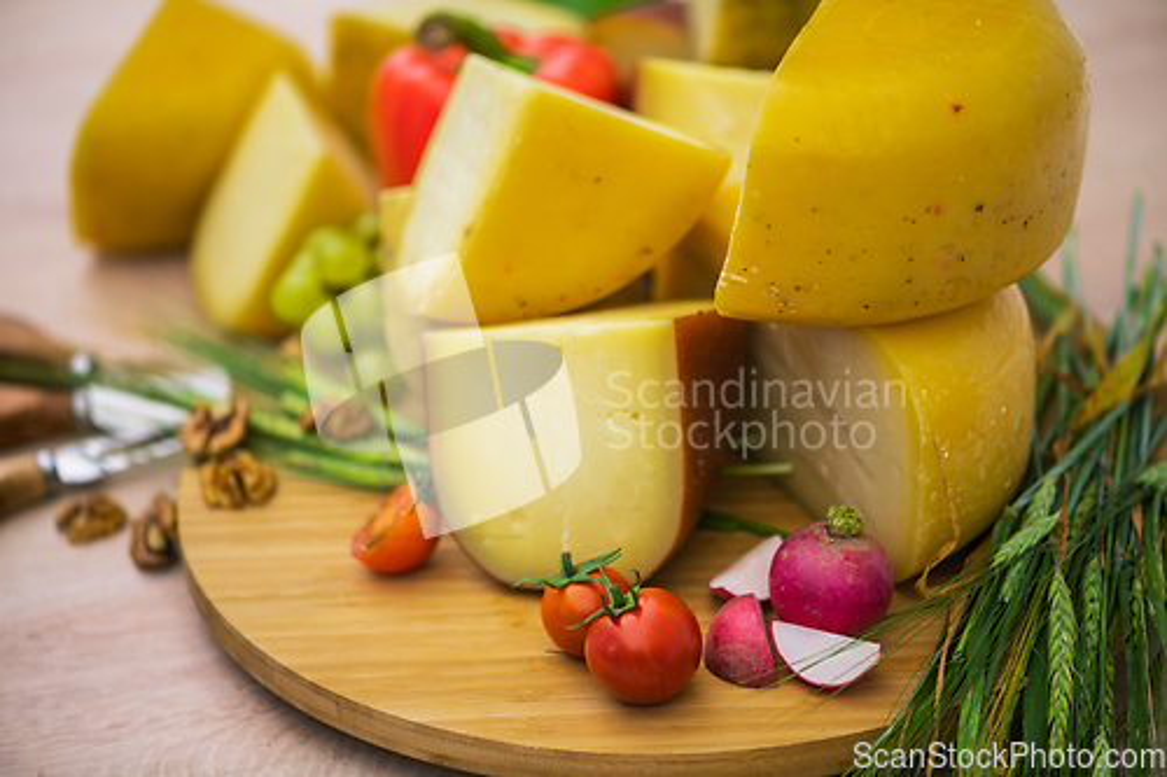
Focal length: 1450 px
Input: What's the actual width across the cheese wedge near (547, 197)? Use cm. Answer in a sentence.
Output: The cheese wedge near (547, 197) is approximately 10.1 cm in width.
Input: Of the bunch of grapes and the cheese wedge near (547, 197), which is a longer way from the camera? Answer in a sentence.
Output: Of the bunch of grapes and the cheese wedge near (547, 197), the one sitting further away is the bunch of grapes.
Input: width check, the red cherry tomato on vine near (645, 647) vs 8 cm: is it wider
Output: Nope.
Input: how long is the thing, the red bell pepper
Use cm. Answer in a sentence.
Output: The estimated length of the red bell pepper is 9.6 cm.
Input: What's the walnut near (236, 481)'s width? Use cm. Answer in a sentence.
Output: Side to side, the width of the walnut near (236, 481) is about 2.4 cm.
